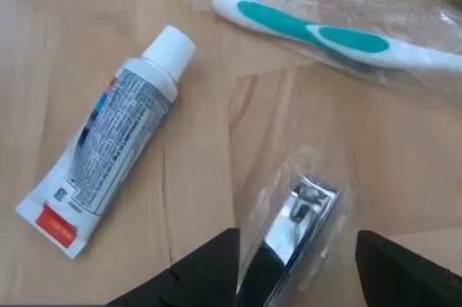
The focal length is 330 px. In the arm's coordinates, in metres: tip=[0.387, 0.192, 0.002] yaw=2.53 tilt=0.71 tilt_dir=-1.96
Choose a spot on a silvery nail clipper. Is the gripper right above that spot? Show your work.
Silvery nail clipper: at (292, 219)
Spot straight below the gripper: (307, 244)
Offset right in the picture ≈ -0.005 m
Offset up in the picture ≈ 0.009 m
Picture right, in the arm's axes = (cos(yaw), sin(yaw)) = (cos(2.53), sin(2.53)) = (-0.819, 0.574)
Picture up, in the arm's axes = (-sin(yaw), cos(yaw)) = (-0.574, -0.819)
Move = offset right × picture right + offset up × picture up = -0.005 × (-0.819, 0.574) + 0.009 × (-0.574, -0.819) = (-0.001, -0.010) m
Target = tip + move = (0.387, 0.192) + (-0.001, -0.010) = (0.386, 0.182) m
Length of the move = √((-0.001)² + (-0.010)²) = 0.010 m
Lined up (within 0.02 m)? 0.010 < 0.02, so yes
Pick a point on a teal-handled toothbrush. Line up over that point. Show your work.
Teal-handled toothbrush: at (358, 46)
Spot straight below the gripper: (307, 244)
Offset right in the picture ≈ 0.023 m
Offset up in the picture ≈ 0.076 m
Picture right, in the arm's axes = (cos(yaw), sin(yaw)) = (cos(2.53), sin(2.53)) = (-0.819, 0.574)
Picture up, in the arm's axes = (-sin(yaw), cos(yaw)) = (-0.574, -0.819)
Move = offset right × picture right + offset up × picture up = 0.023 × (-0.819, 0.574) + 0.076 × (-0.574, -0.819) = (-0.062, -0.049) m
Target = tip + move = (0.387, 0.192) + (-0.062, -0.049) = (0.325, 0.143) m
Length of the move = √((-0.062)² + (-0.049)²) = 0.079 m
Lined up already (within 0.02 m)? 0.079 ≥ 0.02, so no
